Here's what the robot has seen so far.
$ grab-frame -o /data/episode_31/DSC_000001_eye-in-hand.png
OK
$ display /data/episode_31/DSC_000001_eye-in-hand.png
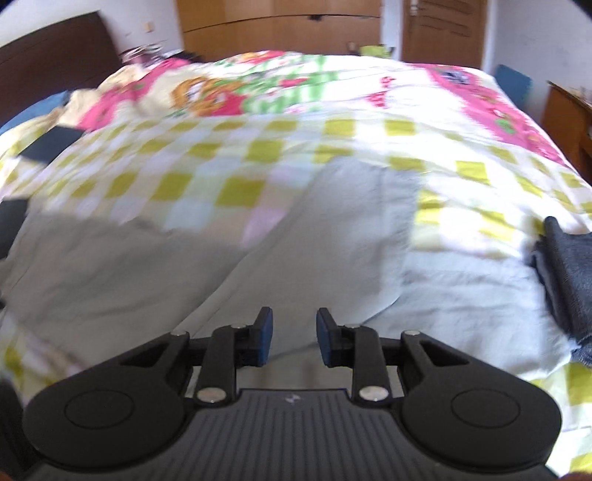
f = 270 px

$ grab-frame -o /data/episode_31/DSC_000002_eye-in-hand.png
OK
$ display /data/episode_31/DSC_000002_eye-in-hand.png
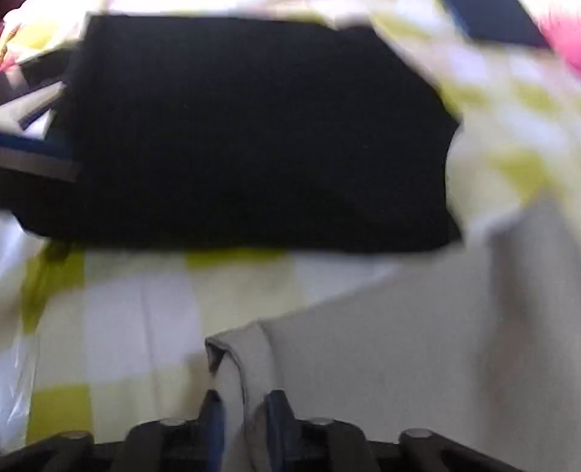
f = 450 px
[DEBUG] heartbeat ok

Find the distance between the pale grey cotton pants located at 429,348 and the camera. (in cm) 16.2 cm
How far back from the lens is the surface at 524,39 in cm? 54.8 cm
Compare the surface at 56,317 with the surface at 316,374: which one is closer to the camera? the surface at 316,374
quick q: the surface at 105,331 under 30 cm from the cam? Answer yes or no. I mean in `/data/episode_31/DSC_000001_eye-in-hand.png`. yes
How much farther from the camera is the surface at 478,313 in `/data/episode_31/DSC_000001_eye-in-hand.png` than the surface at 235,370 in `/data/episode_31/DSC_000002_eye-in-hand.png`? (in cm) 5.5 cm
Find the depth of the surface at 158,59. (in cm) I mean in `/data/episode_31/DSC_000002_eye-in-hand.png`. 28.5 cm
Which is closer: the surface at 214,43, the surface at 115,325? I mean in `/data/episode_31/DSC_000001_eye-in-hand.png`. the surface at 115,325
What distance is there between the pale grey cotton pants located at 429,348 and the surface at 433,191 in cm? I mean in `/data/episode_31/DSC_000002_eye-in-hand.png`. 10.9 cm
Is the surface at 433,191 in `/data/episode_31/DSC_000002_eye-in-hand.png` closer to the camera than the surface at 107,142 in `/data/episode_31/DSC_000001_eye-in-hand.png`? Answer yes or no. yes
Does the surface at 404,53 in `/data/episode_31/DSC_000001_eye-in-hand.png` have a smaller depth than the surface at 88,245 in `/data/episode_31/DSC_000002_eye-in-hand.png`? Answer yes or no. no
